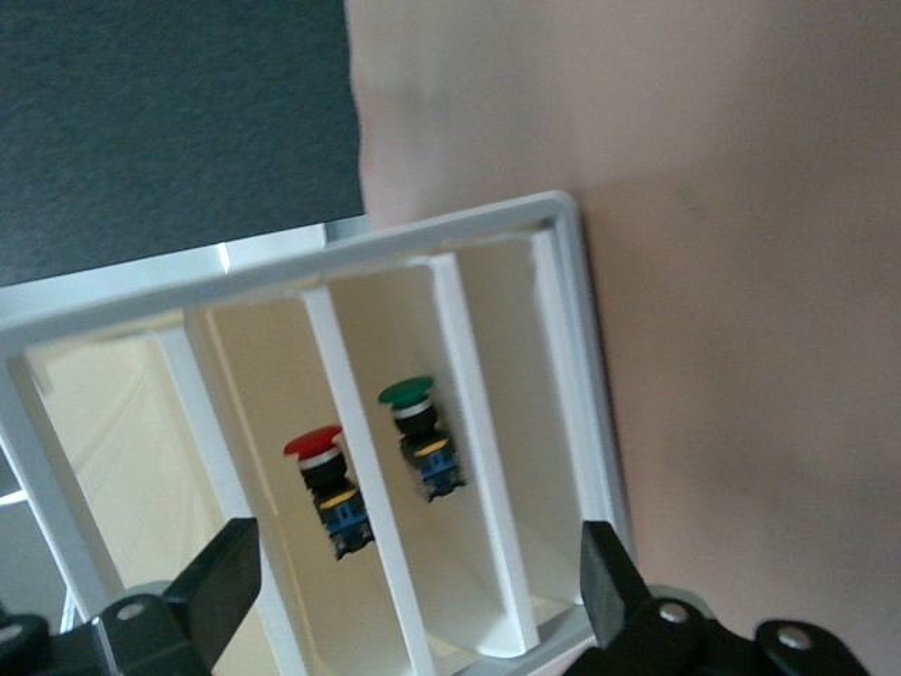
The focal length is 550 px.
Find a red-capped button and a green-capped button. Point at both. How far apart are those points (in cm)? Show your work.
Red-capped button: pixel (317, 442), depth ≈ 34.4 cm
Green-capped button: pixel (411, 390), depth ≈ 35.5 cm
Gap in the image plane ≈ 6.7 cm
Depth gap = 35.5 - 34.4 = 1.1 cm
Straight-line distance = sqrt(gap in the image plane^2 + depth gap^2) = sqrt(6.7^2 + 1.1^2) = 6.8 cm
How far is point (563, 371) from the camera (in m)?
0.333
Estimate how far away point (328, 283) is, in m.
0.265
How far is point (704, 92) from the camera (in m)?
0.223
